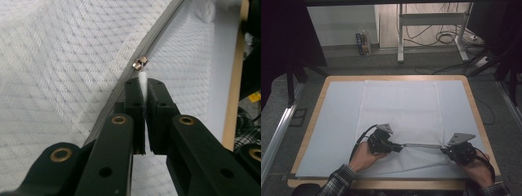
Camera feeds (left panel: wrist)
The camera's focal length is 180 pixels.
* **distance from the white cloth at [31, 81] to the point at [94, 29]:** 7.6 centimetres
* **distance the point at [59, 147] to the point at [110, 38]:** 12.7 centimetres
* **camera range to the white cloth at [31, 81]:** 12.6 centimetres
* **camera depth of the point at [59, 147]:** 6.4 centimetres
* **camera range to the point at [110, 38]:** 16.7 centimetres
* **depth reading for the point at [102, 135]:** 6.7 centimetres
* **distance camera to the point at [5, 36]:** 13.4 centimetres
* **the point at [59, 119] z-depth:** 12.3 centimetres
